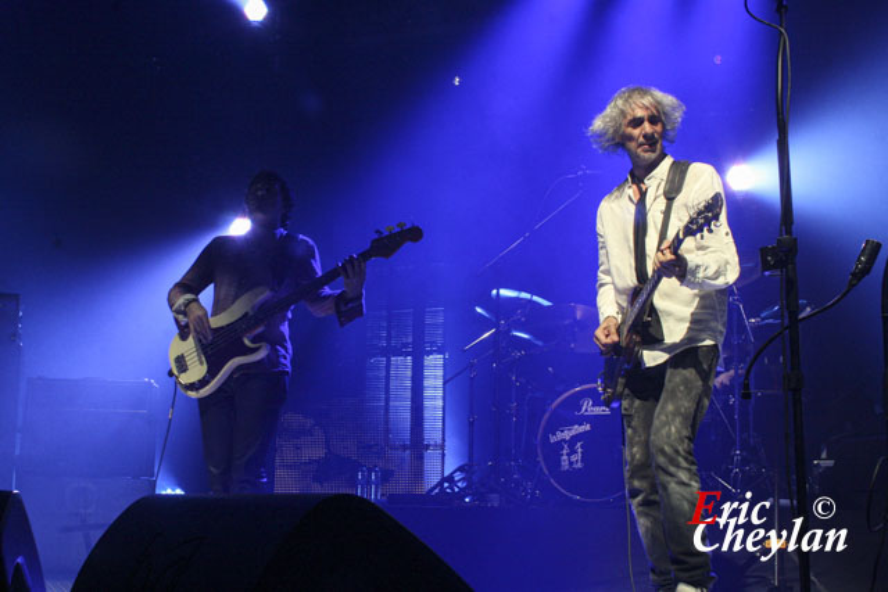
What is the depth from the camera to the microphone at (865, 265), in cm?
265.2
